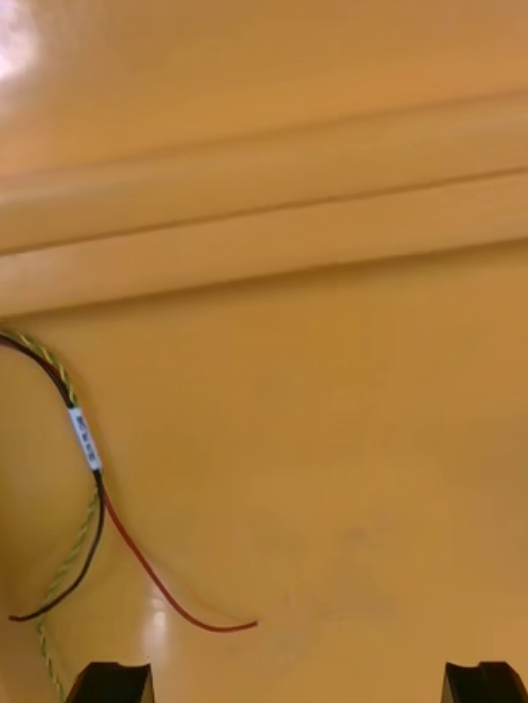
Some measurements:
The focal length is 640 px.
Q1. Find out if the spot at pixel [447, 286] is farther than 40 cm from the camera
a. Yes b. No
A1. b

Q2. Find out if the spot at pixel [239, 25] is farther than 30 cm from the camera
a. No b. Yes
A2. a

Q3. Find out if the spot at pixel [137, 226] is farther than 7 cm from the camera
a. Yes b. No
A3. a

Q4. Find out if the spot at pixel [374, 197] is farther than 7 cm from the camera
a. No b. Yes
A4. b

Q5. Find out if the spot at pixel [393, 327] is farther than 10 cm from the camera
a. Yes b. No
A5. a

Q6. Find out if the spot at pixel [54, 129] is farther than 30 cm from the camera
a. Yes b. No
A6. b

